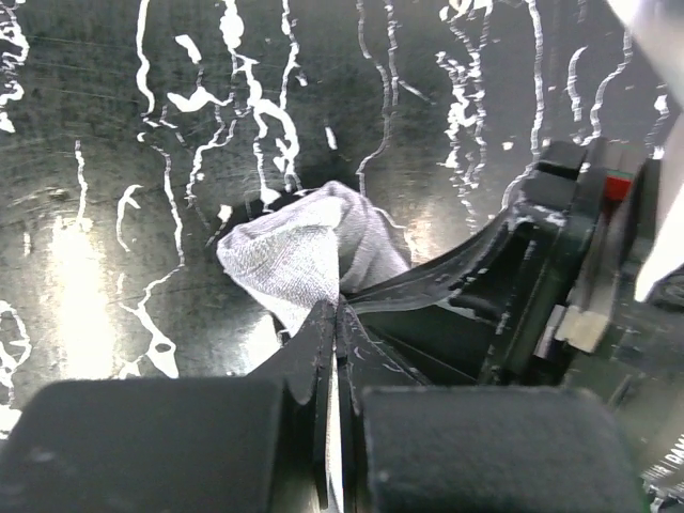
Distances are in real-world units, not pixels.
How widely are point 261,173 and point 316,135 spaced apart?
1.24 inches

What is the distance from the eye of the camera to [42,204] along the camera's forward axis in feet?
0.52

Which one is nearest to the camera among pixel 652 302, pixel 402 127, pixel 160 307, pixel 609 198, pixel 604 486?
pixel 604 486

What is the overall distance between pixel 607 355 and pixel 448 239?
14.7cm

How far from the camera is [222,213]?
0.18m

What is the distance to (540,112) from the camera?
23.3cm

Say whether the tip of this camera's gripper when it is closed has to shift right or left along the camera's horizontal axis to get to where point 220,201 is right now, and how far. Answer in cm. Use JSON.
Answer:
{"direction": "left", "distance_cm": 5.2}

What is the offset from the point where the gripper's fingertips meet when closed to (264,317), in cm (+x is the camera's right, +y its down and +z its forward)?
(-3.5, 0.8, 4.8)

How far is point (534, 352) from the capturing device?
0.333ft

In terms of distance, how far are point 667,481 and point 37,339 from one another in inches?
8.34

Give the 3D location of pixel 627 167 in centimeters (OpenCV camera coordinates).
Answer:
(7.4, -2.4, 10.7)

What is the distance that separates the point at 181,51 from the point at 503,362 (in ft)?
0.54

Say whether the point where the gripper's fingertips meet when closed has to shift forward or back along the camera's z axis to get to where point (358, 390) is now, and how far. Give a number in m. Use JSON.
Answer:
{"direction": "back", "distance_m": 0.076}

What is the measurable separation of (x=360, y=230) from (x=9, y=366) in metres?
0.15

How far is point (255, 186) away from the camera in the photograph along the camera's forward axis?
186 millimetres

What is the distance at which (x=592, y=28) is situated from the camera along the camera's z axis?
0.24 m

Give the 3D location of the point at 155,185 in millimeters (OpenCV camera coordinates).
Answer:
(-78, -31, 172)

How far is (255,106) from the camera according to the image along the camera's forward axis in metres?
0.18

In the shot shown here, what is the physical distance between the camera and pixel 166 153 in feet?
0.56

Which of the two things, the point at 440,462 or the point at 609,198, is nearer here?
the point at 440,462

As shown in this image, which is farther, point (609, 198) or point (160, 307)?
point (160, 307)

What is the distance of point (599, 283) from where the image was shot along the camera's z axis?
82 mm

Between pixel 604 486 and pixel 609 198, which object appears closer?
pixel 604 486

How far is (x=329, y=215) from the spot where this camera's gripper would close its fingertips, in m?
0.04

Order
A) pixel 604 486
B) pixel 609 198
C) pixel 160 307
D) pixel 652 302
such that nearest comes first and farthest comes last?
pixel 604 486 < pixel 652 302 < pixel 609 198 < pixel 160 307

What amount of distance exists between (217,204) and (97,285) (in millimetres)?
59

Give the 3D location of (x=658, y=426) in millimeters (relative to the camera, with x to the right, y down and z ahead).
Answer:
(68, 36, 89)
